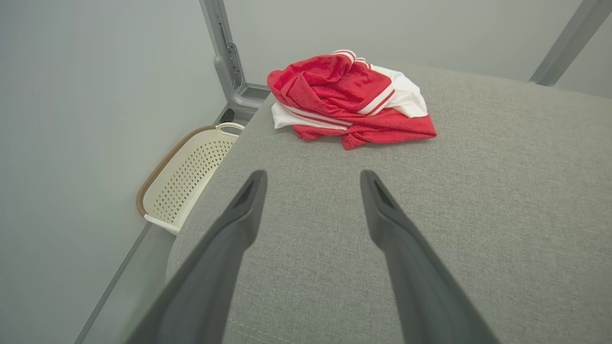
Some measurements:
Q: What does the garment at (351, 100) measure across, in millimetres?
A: 121 millimetres
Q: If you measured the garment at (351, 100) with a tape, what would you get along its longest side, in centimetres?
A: 20.7 centimetres
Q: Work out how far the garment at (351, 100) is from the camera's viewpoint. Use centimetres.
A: 30.5 centimetres
